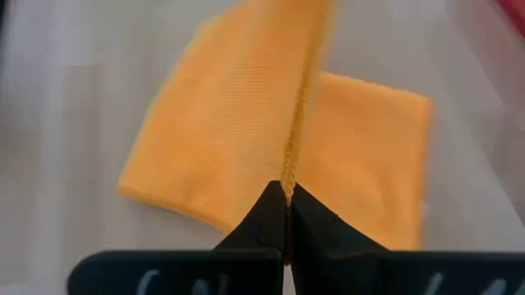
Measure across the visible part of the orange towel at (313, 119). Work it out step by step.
Real size ≈ 23.3 cm
Opposite edges: (153, 102), (426, 131)
Size in the image = √((426 − 153)² + (131 − 102)²) = 275 px
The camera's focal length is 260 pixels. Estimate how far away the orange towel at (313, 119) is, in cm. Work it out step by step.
Distance from the camera = focal length × real size ÷ size in the image = 260 × 23.3 ÷ 275 = 22.0 cm
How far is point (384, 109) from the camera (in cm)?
22.5
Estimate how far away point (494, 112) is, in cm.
23.9
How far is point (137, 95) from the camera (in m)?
0.236
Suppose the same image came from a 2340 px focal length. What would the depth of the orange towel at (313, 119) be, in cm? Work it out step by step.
Distance from the camera = focal length × real size ÷ size in the image = 2340 × 23.3 ÷ 275 = 198.3 cm
